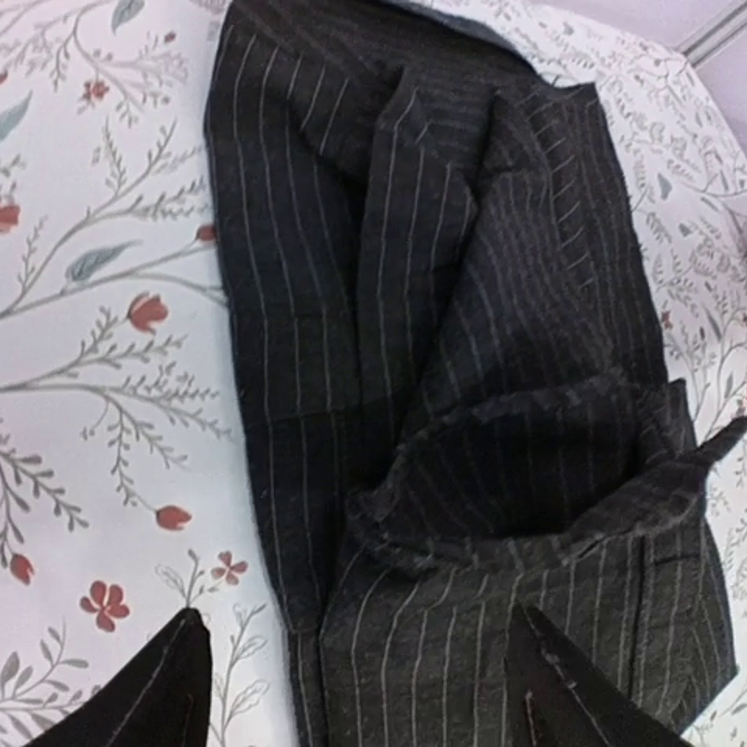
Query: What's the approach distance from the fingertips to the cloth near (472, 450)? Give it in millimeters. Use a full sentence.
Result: The approach-axis offset between the TCP and the cloth near (472, 450) is 92 mm.
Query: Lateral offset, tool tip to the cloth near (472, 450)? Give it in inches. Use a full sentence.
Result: Centering the tool tip on the cloth near (472, 450) calls for a sideways translation of 1.6 in right.
